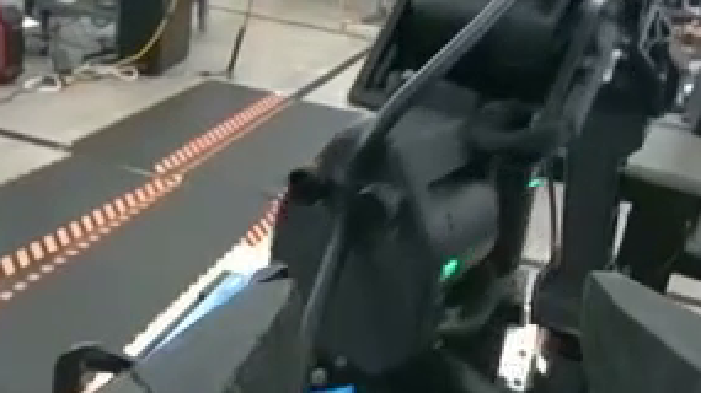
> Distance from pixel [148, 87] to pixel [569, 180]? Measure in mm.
3745
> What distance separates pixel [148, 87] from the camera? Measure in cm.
410.5
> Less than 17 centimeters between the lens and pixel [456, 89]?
No
